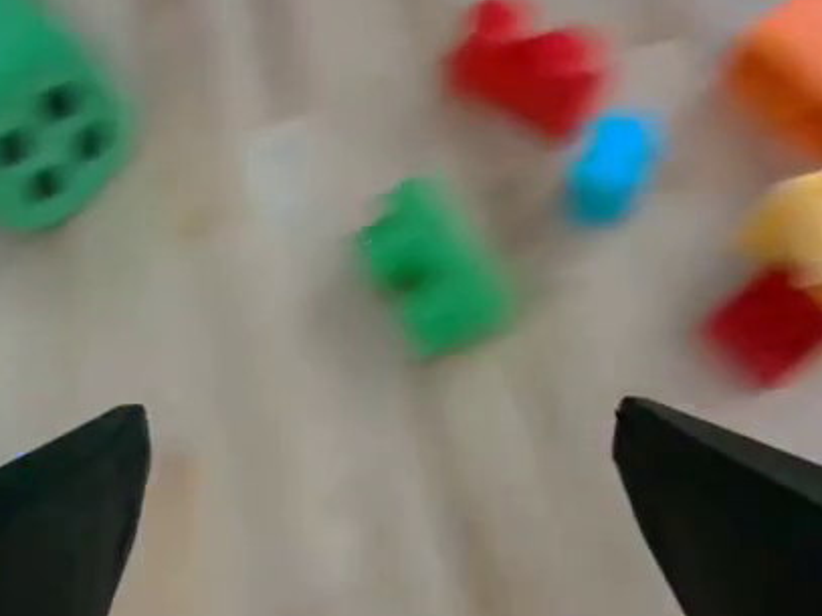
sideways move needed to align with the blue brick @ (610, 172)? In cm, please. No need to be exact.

right 9

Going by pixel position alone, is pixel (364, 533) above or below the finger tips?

below

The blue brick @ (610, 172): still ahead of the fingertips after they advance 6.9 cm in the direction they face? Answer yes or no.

yes

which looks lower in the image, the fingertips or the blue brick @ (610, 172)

the fingertips

